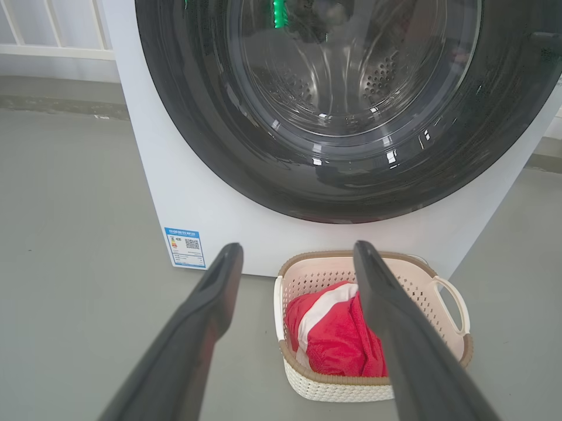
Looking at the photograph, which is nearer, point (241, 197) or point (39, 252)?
point (241, 197)

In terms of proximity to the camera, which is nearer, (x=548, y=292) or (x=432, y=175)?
(x=432, y=175)

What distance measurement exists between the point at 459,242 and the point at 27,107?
1634mm

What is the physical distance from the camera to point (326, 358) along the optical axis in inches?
15.74

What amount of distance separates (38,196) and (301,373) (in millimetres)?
876

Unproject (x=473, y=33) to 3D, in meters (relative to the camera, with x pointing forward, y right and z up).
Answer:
(0.295, 0.215, 0.198)

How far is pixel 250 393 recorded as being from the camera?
459 millimetres

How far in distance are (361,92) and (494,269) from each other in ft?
1.981

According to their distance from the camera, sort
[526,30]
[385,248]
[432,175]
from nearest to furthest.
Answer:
[526,30], [432,175], [385,248]

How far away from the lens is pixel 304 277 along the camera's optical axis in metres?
0.528

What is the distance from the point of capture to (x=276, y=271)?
598 millimetres

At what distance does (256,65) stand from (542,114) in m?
0.386

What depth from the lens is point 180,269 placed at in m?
0.650

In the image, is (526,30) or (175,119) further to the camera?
(175,119)

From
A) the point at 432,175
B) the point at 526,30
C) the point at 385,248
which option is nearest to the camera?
the point at 526,30

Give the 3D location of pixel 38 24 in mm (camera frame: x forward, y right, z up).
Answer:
(991, -856, 660)

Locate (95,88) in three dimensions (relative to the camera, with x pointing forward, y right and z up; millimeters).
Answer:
(1209, -779, 515)

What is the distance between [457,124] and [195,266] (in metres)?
0.546

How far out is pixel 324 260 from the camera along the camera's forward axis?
522mm

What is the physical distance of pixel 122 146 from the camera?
1060 mm

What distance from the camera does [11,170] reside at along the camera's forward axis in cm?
90.4

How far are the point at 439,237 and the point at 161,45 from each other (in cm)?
51.1

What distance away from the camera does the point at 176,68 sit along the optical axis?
339 mm
